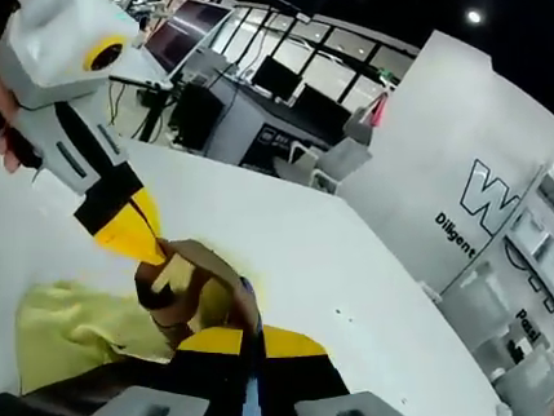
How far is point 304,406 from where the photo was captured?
2.11 inches

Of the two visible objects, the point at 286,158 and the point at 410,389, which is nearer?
the point at 410,389

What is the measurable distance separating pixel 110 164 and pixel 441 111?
290.4cm

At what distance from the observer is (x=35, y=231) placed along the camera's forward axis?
0.230m

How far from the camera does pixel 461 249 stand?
211.3cm

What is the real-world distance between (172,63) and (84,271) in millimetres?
521

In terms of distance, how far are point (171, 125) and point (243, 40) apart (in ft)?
12.947

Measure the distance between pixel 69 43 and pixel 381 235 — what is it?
2.852 metres

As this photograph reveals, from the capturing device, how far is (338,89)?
376.2 centimetres

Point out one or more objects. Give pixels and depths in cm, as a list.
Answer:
- white table [336, 265]: 63.5 cm
- garment [78, 330]: 18.6 cm

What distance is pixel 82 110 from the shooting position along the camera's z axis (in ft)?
0.450

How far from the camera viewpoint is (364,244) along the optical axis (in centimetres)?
88.9

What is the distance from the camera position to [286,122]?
2279 mm

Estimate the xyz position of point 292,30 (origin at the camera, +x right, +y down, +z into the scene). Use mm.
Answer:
(382, -3402, 4451)

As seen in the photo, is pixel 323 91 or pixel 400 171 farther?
pixel 323 91

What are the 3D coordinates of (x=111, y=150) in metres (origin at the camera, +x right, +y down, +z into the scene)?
(-0.109, -0.038, 0.155)

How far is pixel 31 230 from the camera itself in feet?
0.745

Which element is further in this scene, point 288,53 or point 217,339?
point 288,53
